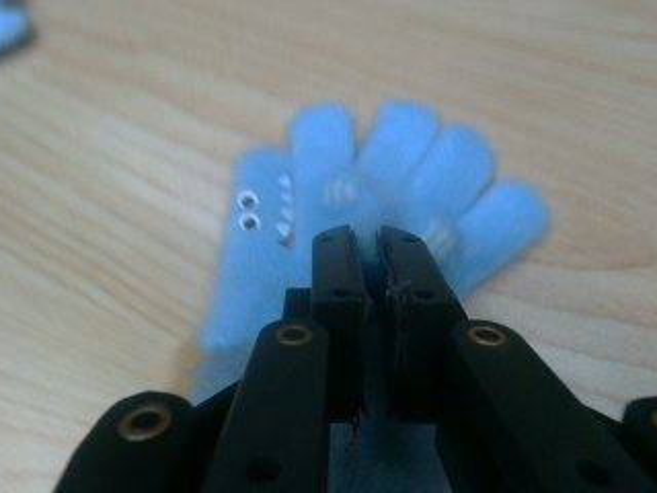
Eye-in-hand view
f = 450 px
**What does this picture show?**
It shows a black gripper positioned over a light blue glove with a simple face-like decoration.

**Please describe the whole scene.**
A light blue fabric glove with white ring-like eyes and a row of small white marks lies flat on a pale wood-grain surface. A black gripper reaches in from the bottom and covers part of the glove. A small piece of something blue is visible in the top left corner.

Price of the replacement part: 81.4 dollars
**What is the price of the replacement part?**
The replacement part costs 81.4 dollars.

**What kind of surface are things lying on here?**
They are lying on a light surface with a wood-grain pattern.

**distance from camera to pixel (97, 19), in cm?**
16.9

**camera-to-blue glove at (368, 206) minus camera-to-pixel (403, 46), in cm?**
-4.9

